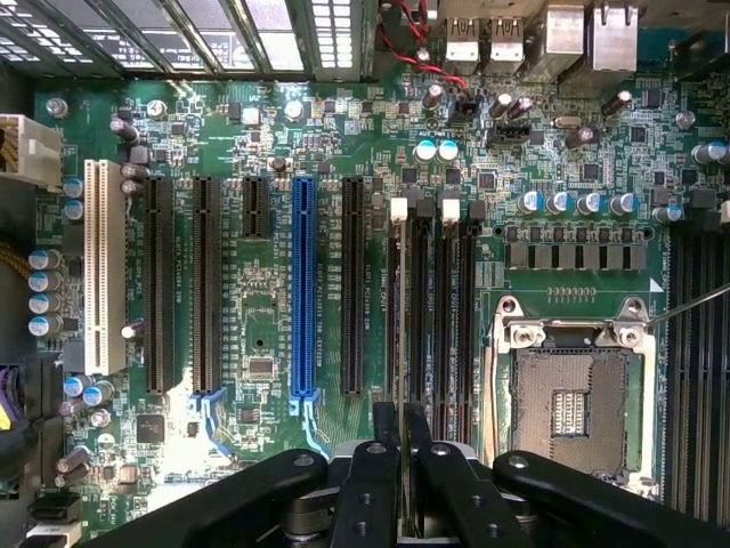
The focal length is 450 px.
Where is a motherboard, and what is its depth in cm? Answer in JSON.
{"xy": [292, 256], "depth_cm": 18.7}
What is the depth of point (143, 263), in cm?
19.0
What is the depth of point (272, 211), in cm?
19.2
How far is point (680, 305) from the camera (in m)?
0.172
